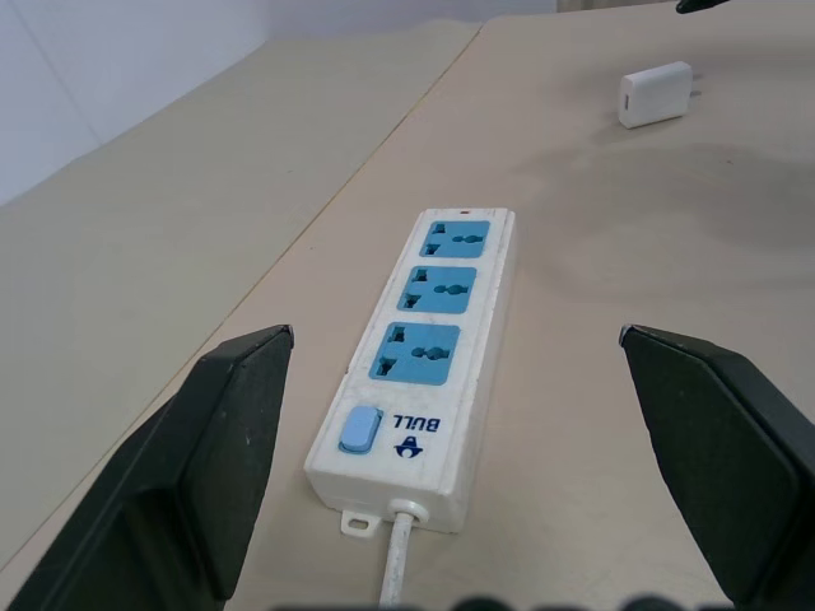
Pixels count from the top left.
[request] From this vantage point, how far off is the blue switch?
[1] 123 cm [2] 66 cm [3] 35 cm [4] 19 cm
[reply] 4
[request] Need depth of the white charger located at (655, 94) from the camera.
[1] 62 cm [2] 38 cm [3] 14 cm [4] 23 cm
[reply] 2
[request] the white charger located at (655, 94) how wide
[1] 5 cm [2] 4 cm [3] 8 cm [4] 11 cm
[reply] 1
